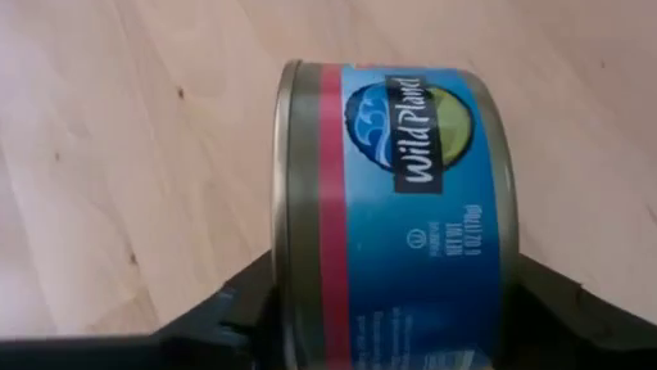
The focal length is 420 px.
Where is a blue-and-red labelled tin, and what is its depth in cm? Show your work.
Location: (395, 231)
Edges: (272, 229), (517, 229)
Apparent size = 517 - 272 = 245 px
True size: about 4.5 cm
Distance from the camera = focal length * true size / apparent size = 420 * 4.5 / 245 = 7.7 cm
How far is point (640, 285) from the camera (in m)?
0.137
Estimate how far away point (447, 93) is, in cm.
8.6
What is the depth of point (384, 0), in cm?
17.9
